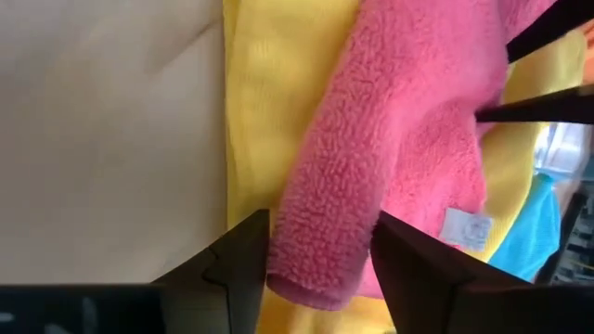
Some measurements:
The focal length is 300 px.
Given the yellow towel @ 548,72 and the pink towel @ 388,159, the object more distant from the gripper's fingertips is the yellow towel.
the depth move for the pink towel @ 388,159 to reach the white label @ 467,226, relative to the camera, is farther
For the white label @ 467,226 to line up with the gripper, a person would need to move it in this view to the left.
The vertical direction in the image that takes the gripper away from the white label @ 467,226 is up.
